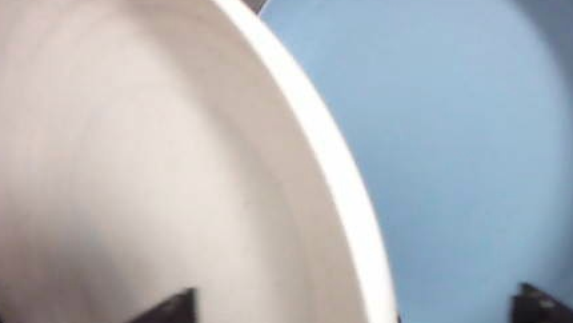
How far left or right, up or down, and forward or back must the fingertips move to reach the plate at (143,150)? 68mm to the left; 14mm up; 71mm forward
